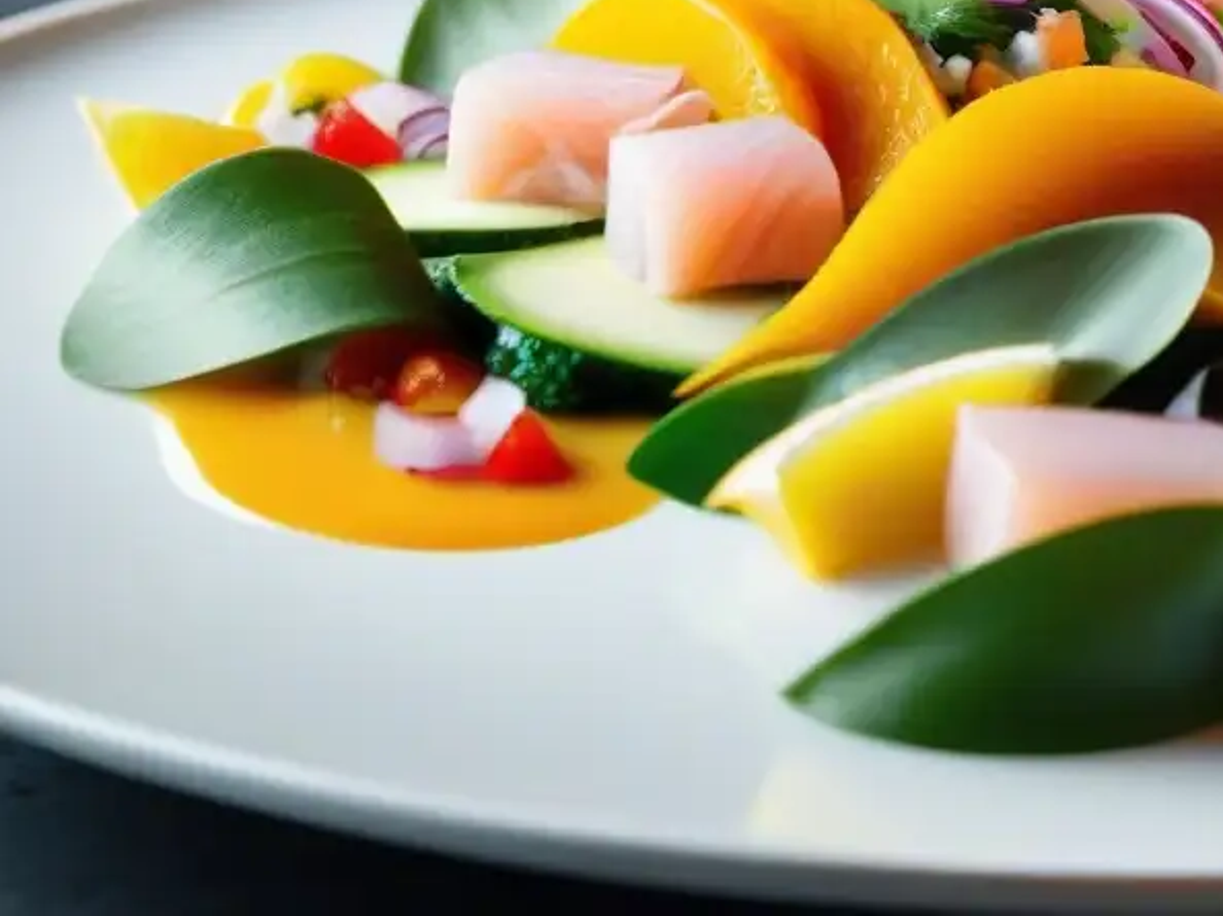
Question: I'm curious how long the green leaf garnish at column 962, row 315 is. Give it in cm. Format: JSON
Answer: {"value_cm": 9}

